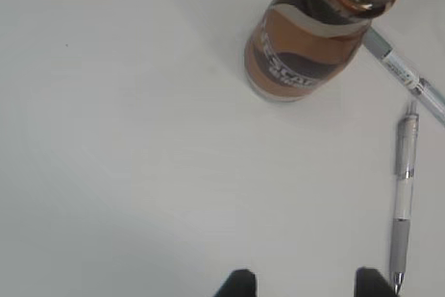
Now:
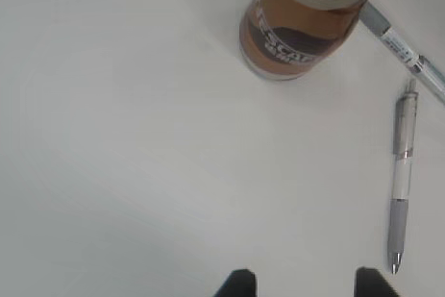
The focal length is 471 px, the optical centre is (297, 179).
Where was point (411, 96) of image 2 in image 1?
[412, 118]
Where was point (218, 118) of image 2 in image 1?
[223, 139]
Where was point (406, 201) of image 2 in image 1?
[407, 221]
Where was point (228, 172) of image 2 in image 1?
[232, 192]
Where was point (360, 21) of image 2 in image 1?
[363, 45]
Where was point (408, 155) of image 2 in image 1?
[410, 175]
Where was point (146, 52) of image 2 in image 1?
[153, 75]
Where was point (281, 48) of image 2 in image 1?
[284, 72]
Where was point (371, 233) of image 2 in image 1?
[373, 252]
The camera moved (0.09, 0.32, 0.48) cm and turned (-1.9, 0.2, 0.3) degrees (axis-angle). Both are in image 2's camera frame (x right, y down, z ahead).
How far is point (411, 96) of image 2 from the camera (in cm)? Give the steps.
Same point in image 1: (412, 118)
Lens distortion: small
Without the rotation = (412, 118) rotated by (1.9, -0.2, -0.3) degrees = (410, 102)
Disparity in y = 102 - 96 = 6 px, too small to triangulate
Depth by eye: about 37.4 cm
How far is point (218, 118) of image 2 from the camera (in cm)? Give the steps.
Same point in image 1: (223, 139)
Lens distortion: small
Without the rotation = (223, 139) rotated by (1.9, -0.2, -0.3) degrees = (221, 124)
Disparity in y = 124 - 118 = 6 px, too small to triangulate
Depth by eye: about 32.3 cm
